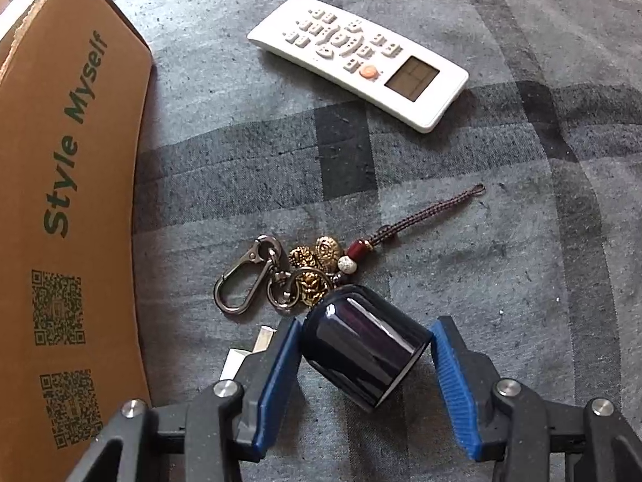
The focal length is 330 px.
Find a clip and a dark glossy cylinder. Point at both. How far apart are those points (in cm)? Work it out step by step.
Clip: at (288, 273), depth ~ 15.3 cm
Dark glossy cylinder: at (366, 345), depth ~ 10.7 cm
Difference in the image plane ~ 4.2 cm
Depth difference = 15.3 - 10.7 = 4.6 cm
Total distance = sqrt(difference in the image plane**2 + depth difference**2) = sqrt(4.2**2 + 4.6**2) = 6.2 cm
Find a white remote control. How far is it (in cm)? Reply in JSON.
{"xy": [358, 60], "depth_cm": 15.9}
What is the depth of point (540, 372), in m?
0.13
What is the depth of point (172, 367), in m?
0.15
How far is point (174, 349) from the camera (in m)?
0.15
